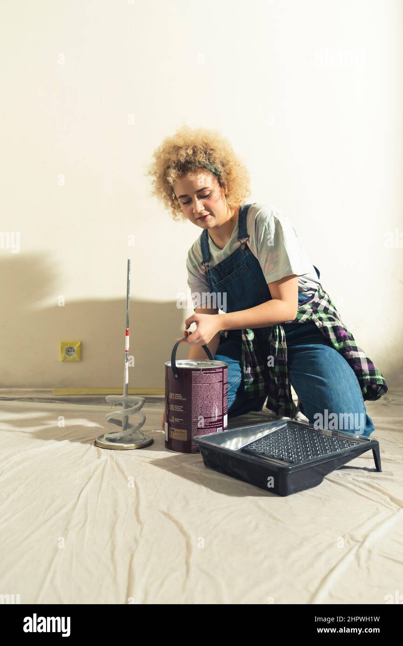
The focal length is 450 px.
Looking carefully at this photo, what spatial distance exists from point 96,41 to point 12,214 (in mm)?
745

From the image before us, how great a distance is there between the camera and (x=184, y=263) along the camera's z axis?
1792mm

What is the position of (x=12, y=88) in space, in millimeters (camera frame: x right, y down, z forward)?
(-731, -909, 1750)

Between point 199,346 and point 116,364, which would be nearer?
point 199,346

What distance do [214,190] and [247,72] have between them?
79 cm

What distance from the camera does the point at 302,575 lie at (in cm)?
61

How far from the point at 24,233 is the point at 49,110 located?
0.48 meters

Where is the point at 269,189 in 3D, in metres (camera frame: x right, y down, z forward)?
(0.27, -0.53, 1.79)

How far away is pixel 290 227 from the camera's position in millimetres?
1280

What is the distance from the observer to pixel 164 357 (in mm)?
1805

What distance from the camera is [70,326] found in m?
1.79

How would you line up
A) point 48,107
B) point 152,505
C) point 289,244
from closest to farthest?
point 152,505
point 289,244
point 48,107

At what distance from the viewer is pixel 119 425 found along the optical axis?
1.27m

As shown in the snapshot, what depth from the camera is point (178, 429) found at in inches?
44.3

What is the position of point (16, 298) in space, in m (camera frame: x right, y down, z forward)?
(-0.73, -0.10, 1.79)

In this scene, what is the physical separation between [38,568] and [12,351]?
4.26 ft

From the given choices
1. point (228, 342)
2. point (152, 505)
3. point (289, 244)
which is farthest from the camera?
point (228, 342)

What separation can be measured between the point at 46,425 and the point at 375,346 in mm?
1287

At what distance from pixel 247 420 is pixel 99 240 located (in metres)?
0.90

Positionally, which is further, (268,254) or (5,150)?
(5,150)

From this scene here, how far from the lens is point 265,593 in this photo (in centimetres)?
57

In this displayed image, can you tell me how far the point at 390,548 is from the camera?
674 millimetres

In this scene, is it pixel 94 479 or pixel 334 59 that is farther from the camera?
pixel 334 59
